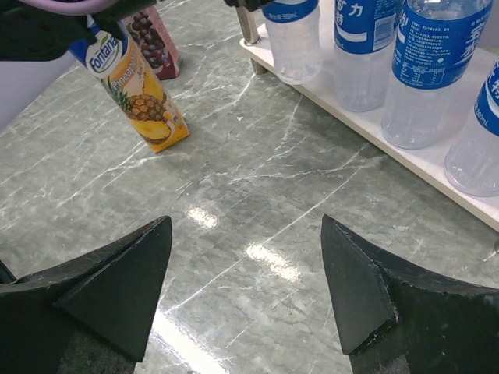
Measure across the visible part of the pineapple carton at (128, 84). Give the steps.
True span ≈ 7.0 cm
Edge pixels: (112, 98), (150, 66)
Span in the image = √((150 − 112)² + (98 − 66)²) = 50 px
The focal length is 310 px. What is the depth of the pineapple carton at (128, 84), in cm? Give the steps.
Distance = focal length × true span ÷ span in the image = 310 × 7.0 ÷ 50 = 43.4 cm
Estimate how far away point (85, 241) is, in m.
0.48
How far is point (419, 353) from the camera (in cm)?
6.2
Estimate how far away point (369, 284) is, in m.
0.08
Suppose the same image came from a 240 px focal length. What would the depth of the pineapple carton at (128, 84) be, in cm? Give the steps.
Distance = focal length × true span ÷ span in the image = 240 × 7.0 ÷ 50 = 33.6 cm
